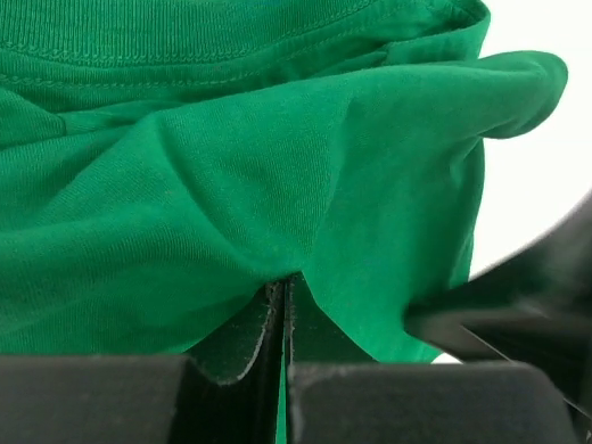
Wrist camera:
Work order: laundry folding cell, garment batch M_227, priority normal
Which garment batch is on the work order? Batch M_227
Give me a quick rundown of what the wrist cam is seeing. A piece of green fabric with folds and stitched seams fills most of the view, lying on a white surface. Dark gripper fingers come in from the bottom and appear to be pinching or pressing into the cloth. Another dark, blurry shape is at the lower right.
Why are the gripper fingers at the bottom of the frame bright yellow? They aren't yellow; the gripper fingers are black.
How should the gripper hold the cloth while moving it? Pinch a fold firmly, lift slowly
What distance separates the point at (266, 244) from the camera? roughly 12.7 cm
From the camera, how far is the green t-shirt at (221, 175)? roughly 11.7 cm
